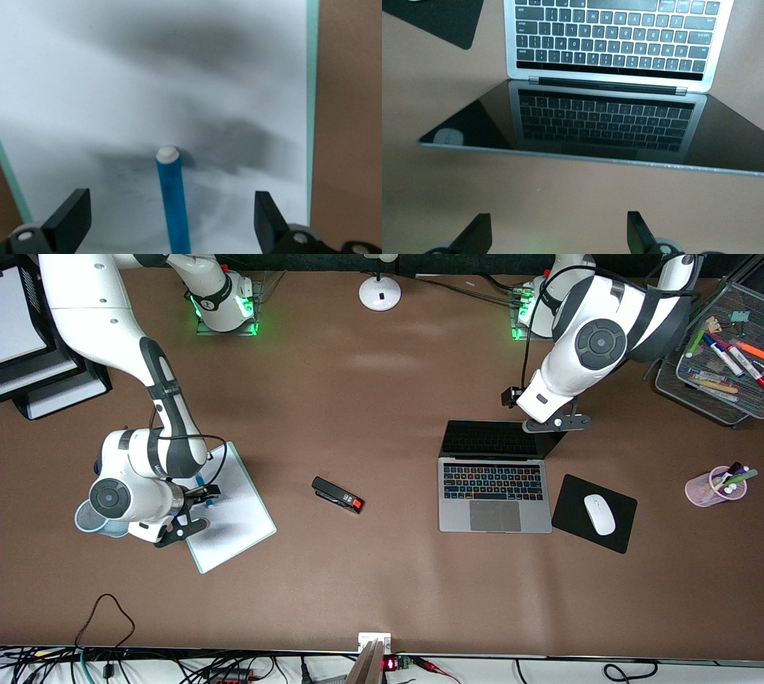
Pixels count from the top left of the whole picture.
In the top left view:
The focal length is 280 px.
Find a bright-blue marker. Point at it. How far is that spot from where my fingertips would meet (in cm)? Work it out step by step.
Where the fingertips would meet: pixel (175, 197), depth ≈ 16.4 cm
Bright-blue marker: pixel (173, 207), depth ≈ 19.2 cm
Ahead = object depth - fingertip depth = 19.2 - 16.4 = 2.8 cm
Right of the fingertips ≈ -0.3 cm
Down from the fingertips ≈ 1.7 cm
Total distance = √(ahead² + right² + down²) = √(2.8² + (-0.3)² + 1.7²) = 3.3 cm
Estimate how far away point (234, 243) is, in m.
0.22
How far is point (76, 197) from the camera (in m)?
0.14
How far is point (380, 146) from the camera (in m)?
0.18
